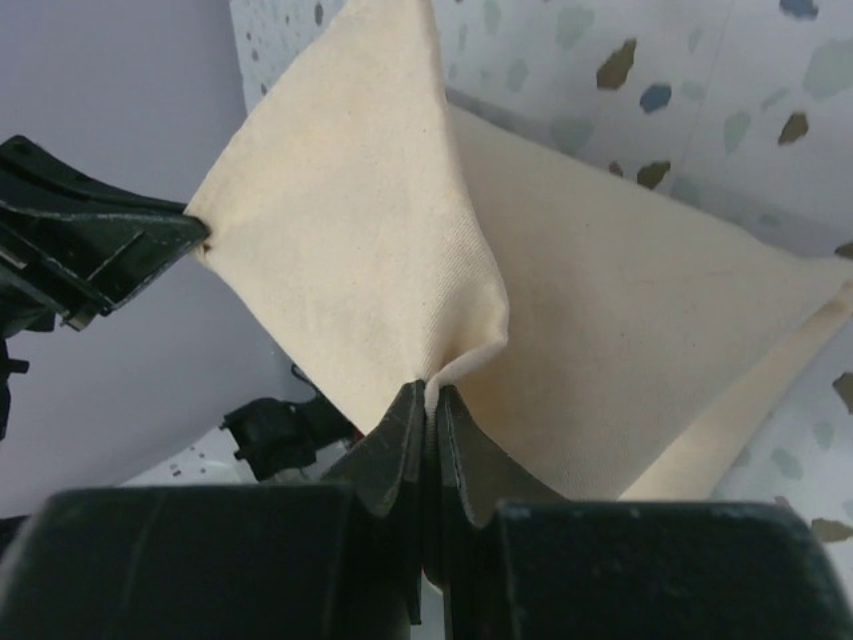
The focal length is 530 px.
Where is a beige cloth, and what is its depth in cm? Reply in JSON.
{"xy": [644, 307], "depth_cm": 18.9}
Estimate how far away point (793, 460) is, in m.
0.239
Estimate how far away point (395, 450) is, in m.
0.093
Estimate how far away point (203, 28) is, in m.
0.619
